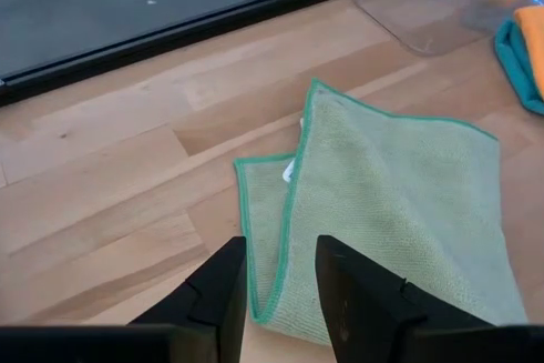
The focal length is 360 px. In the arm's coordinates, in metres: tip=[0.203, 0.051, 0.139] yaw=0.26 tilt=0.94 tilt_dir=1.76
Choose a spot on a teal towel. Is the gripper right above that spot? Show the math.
Teal towel: pixel (510, 52)
Where the gripper would land: (239, 350)
Gap right in the picture ≈ 0.294 m
Gap up in the picture ≈ 0.297 m
Picture right, in the arm's axes = (cos(yaw), sin(yaw)) = (cos(0.26), sin(0.26)) = (0.966, 0.257)
Picture up, in the arm's axes = (-sin(yaw), cos(yaw)) = (-0.257, 0.966)
Move = gap right × picture right + gap up × picture up = 0.294 × (0.966, 0.257) + 0.297 × (-0.257, 0.966) = (0.208, 0.362) m
Target = tip + move = (0.203, 0.051) + (0.208, 0.362) = (0.411, 0.413) m
Distance to move = √(0.208² + 0.362²) = 0.418 m
Lined up (within 0.02 m)? 0.418 ≥ 0.02, so no
